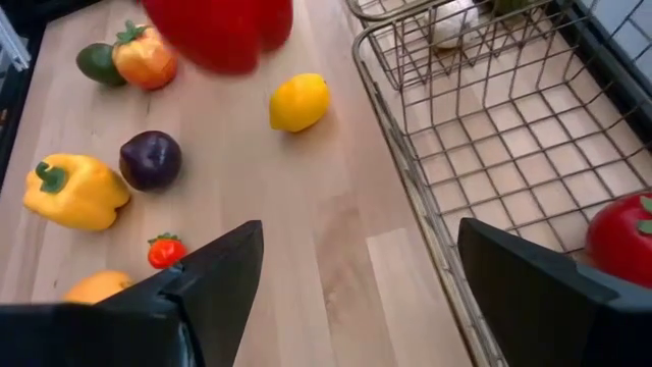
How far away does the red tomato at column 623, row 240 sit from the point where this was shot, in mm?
about 213 millimetres
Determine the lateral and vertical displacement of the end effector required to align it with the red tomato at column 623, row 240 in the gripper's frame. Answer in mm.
right by 183 millimetres / down by 53 millimetres
